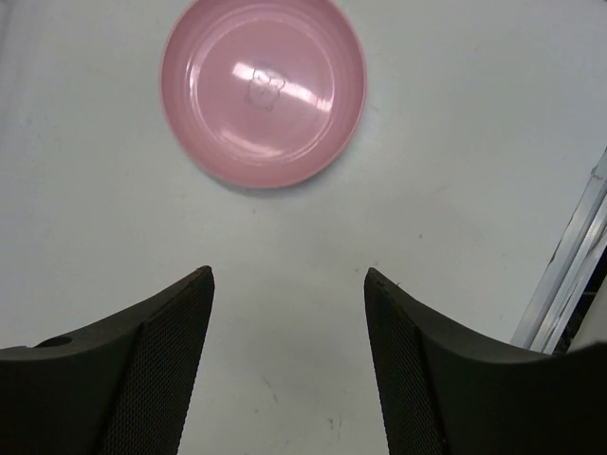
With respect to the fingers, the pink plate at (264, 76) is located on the left.
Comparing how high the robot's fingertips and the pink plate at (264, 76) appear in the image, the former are lower.
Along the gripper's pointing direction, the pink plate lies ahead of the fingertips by 11.3 inches.
